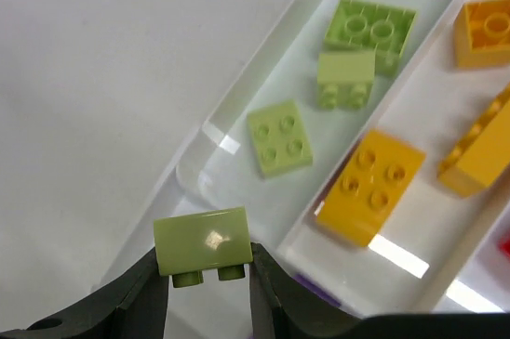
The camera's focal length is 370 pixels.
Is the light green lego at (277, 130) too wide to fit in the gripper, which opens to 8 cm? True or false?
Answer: false
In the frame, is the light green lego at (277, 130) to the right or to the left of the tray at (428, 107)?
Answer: left
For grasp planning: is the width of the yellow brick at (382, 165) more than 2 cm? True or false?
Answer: true
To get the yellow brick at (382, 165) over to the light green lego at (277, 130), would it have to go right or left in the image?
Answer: left
